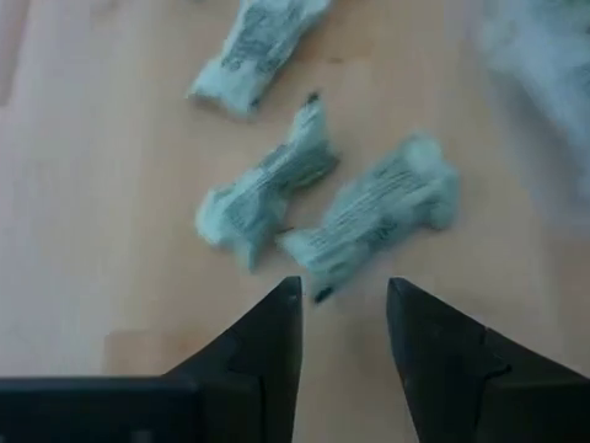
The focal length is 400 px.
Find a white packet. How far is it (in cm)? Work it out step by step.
Position in the image: (400, 197)
Opposite edges: (299, 264), (451, 167)
Span in the image = √((451 - 299)² + (264 - 167)²) = 180 px
True span ≈ 5.5 cm
Depth = focal length × true span / span in the image = 400 × 5.5 / 180 = 12.2 cm
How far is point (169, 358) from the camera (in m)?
0.115
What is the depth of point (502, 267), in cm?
12.0
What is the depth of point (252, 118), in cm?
13.7
